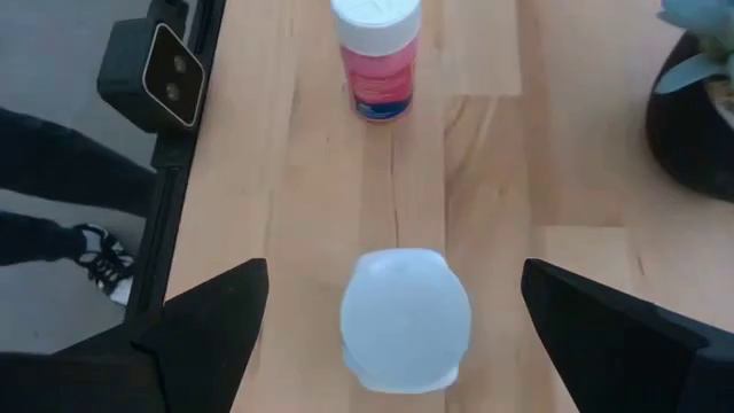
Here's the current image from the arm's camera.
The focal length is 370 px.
Which is farther out, the white bottle located at (404,321) or the point at (559,155)?
Options: the white bottle located at (404,321) | the point at (559,155)
the point at (559,155)
Which is the far one, the point at (554,77) or the point at (657,298)?
Options: the point at (657,298) | the point at (554,77)
the point at (554,77)
Do you think the point at (248,90) or the point at (594,250) is closer to the camera?
Options: the point at (594,250) | the point at (248,90)
the point at (594,250)
How far away from the viewer does the point at (561,161) sit?
Options: 207 millimeters | 299 millimeters
207 millimeters
From the camera's point of view, is the point at (485,355) more than 80 millimeters away?
Options: Yes | No
Yes
Roughly how far is the point at (594,250) from the point at (554,77) in the actual scene?
Options: 105 millimeters | 51 millimeters
105 millimeters
distance from the point at (561,161) to the white bottle located at (404,321)?
Options: 151 millimeters | 93 millimeters | 58 millimeters
151 millimeters
